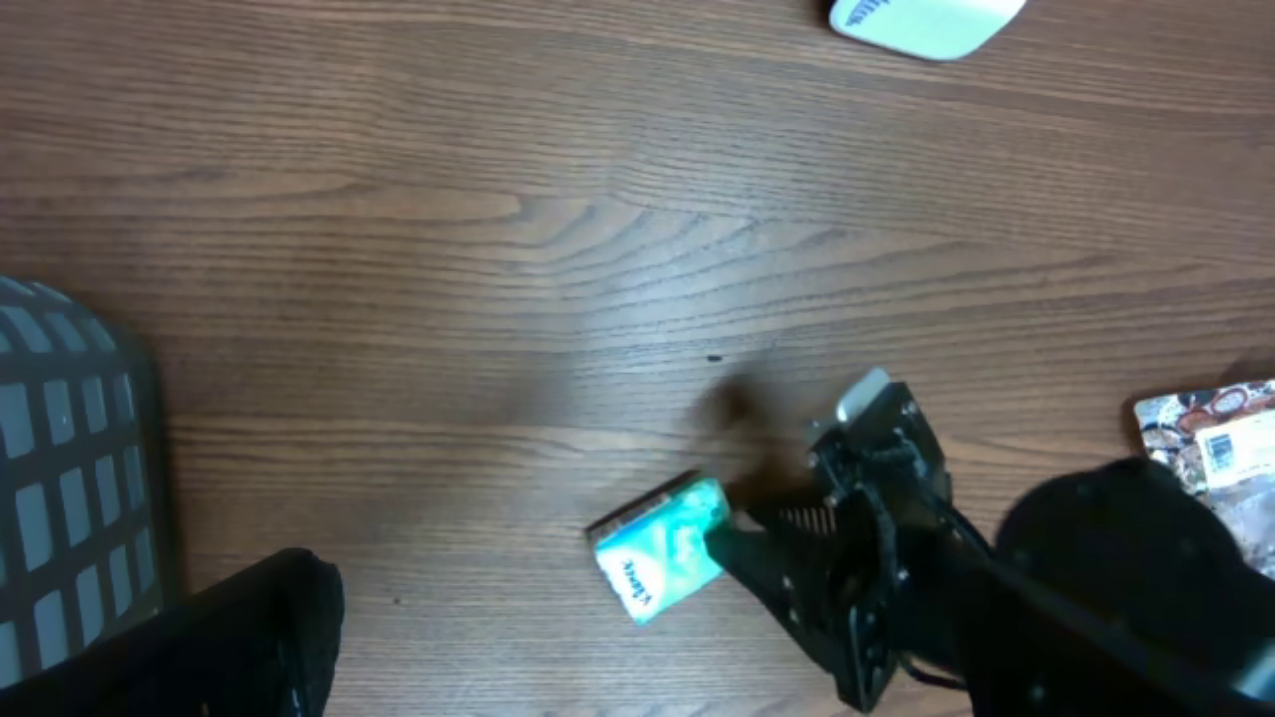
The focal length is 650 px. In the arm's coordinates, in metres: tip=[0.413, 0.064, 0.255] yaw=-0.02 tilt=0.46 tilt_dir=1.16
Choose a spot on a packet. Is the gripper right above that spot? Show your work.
Packet: pixel (658, 558)
Spot straight below the gripper: (549, 403)
Error right in the picture ≈ 0.056 m
Error up in the picture ≈ -0.079 m
Picture right, in the arm's axes = (cos(yaw), sin(yaw)) = (cos(-0.02), sin(-0.02)) = (1.000, -0.020)
Picture up, in the arm's axes = (-sin(yaw), cos(yaw)) = (0.020, 1.000)
Move = error right × picture right + error up × picture up = 0.056 × (1.000, -0.020) + (-0.079) × (0.020, 1.000) = (0.054, -0.080) m
New position = tip + move = (0.413, 0.064) + (0.054, -0.080) = (0.467, -0.016) m
Length of the move = √(0.054² + (-0.080)²) = 0.097 m
Lined up (within 0.02 m)? 0.097 ≥ 0.02, so no
